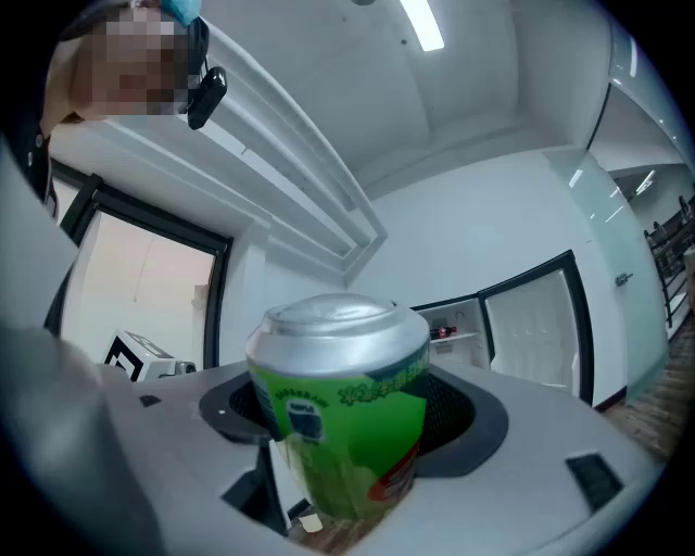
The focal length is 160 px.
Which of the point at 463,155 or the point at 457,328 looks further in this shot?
the point at 463,155

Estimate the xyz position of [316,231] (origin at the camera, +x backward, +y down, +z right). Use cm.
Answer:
(-135.9, -38.6, -26.0)

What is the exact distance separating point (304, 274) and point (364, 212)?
2.166 ft

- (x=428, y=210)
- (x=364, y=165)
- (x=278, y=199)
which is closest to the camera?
(x=278, y=199)

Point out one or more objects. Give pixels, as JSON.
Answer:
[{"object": "can", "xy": [345, 434]}]

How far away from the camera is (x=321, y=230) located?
135.8 centimetres

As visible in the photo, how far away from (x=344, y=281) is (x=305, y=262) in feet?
1.613

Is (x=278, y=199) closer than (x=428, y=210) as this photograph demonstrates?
Yes

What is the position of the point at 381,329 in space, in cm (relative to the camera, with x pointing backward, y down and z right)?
(-6.5, 2.2, 1.4)

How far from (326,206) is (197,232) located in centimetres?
84.2

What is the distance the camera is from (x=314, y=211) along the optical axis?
1389mm

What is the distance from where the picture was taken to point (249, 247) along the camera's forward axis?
783 millimetres

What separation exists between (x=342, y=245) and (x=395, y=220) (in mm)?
576

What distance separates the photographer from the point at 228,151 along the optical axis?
2.012ft

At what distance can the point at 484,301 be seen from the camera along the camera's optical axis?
0.552m

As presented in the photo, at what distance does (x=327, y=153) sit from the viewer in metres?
0.759

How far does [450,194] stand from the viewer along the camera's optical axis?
1.273 meters

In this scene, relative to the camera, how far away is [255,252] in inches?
31.99
